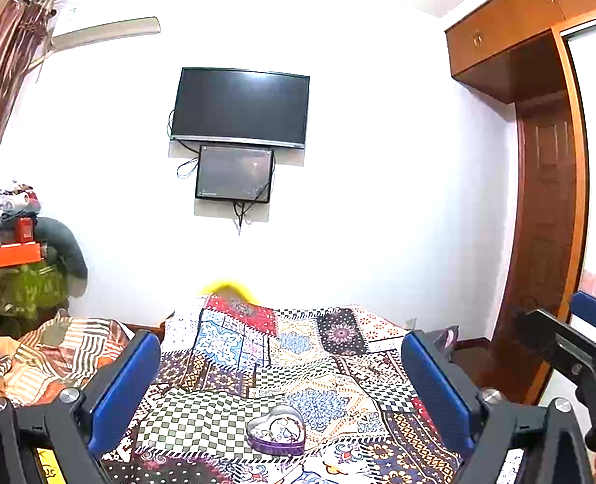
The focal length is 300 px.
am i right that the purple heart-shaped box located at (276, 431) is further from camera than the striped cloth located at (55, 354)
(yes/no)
no

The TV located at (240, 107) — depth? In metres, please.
1.4 m

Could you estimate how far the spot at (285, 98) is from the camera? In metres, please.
1.5 m

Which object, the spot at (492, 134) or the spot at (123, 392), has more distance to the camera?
the spot at (492, 134)

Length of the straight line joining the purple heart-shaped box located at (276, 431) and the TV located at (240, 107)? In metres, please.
1.5 m

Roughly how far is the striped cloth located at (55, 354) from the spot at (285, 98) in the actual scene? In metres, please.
1.6 m

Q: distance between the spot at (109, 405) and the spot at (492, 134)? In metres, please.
2.5 m

